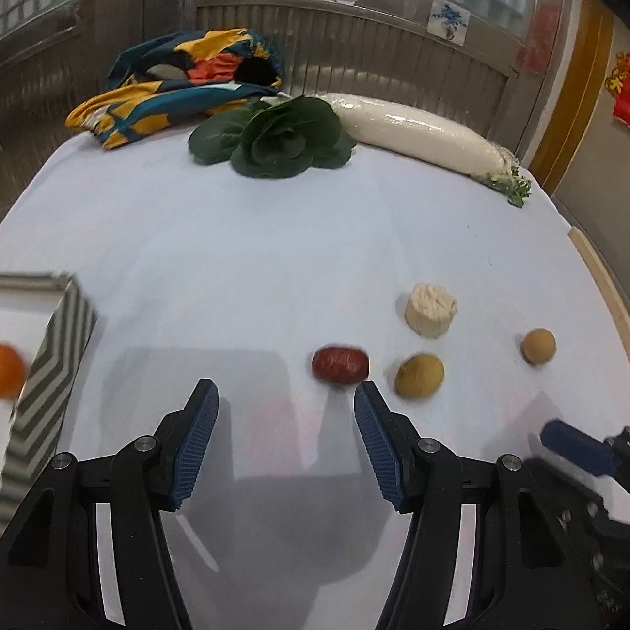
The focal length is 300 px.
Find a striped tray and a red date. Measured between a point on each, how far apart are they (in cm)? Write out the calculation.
Striped tray: pixel (39, 410), depth ~ 9.5 cm
Red date: pixel (336, 364), depth ~ 13.5 cm
Difference in the image plane ~ 13.5 cm
Depth difference = 13.5 - 9.5 = 4.0 cm
Total distance = sqrt(difference in the image plane**2 + depth difference**2) = sqrt(13.5**2 + 4.0**2) = 14.1 cm
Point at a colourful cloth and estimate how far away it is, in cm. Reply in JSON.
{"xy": [180, 84], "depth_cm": 28.3}
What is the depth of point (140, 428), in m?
0.121
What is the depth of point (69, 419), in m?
0.116
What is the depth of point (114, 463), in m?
0.064
